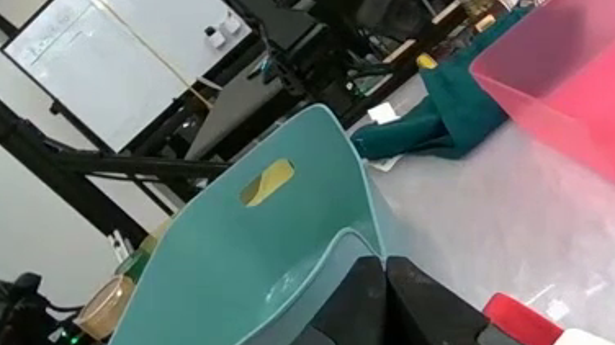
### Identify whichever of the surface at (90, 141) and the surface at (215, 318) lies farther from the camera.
The surface at (90, 141)

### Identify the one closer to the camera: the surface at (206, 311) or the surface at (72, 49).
The surface at (206, 311)

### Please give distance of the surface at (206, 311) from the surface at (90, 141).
~355 centimetres

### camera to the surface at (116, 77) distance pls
~357 centimetres

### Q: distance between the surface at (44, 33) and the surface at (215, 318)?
~359 centimetres

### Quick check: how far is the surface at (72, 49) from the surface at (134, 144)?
~71 centimetres

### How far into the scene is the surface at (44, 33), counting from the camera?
~349 centimetres

